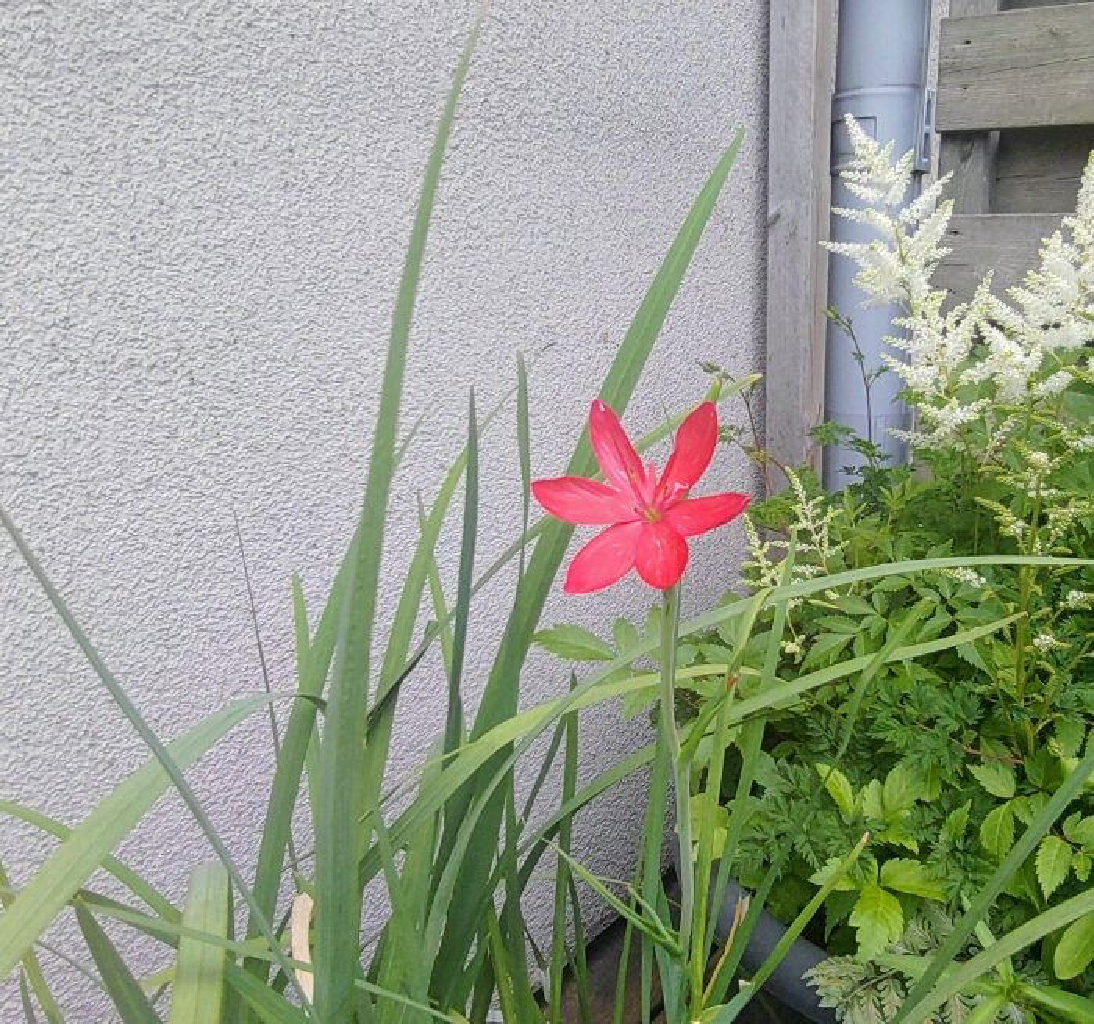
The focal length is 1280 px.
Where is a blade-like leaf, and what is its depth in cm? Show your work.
Position in the image: (558, 540)
Opposite edges: (433, 990), (740, 133)
Apparent span = sqrt((740 - 433)^2 + (990 - 133)^2) = 910 px
Real span ≈ 41.6 cm
Distance = focal length * real span / apparent span = 1280 * 41.6 / 910 = 58.5 cm
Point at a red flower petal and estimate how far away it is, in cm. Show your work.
Position in the image: (583, 501)
Opposite edges: (532, 490), (636, 513)
Apparent span = sqrt((636 - 532)^2 + (513 - 490)^2) = 107 px
Real span ≈ 4.0 cm
Distance = focal length * real span / apparent span = 1280 * 4.0 / 107 = 47.9 cm
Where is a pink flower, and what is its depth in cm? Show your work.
Position in the image: (639, 504)
Opposite edges: (564, 587), (716, 438)
Apparent span = sqrt((716 - 564)^2 + (587 - 438)^2) = 213 px
Real span ≈ 7.7 cm
Distance = focal length * real span / apparent span = 1280 * 7.7 / 213 = 46.3 cm
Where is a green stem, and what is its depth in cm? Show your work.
Position in the image: (677, 762)
Opposite edges: (668, 590), (686, 959)
Apparent span = sqrt((686 - 668)^2 + (959 - 590)^2) = 369 px
Real span ≈ 14.6 cm
Distance = focal length * real span / apparent span = 1280 * 14.6 / 369 = 50.6 cm
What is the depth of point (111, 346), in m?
0.778
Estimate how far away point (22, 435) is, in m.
0.747
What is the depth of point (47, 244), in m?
0.737
